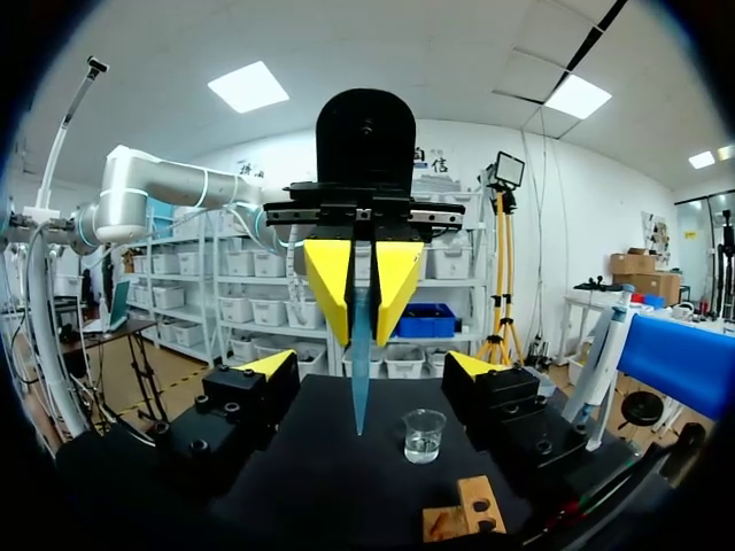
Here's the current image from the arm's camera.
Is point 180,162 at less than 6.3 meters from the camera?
yes
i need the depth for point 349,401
around 0.51 meters
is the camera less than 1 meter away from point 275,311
no
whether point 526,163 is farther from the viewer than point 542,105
yes
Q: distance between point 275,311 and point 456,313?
around 1.66 meters
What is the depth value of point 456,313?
around 2.22 meters
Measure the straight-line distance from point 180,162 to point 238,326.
around 2.84 meters
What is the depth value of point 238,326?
around 1.88 meters
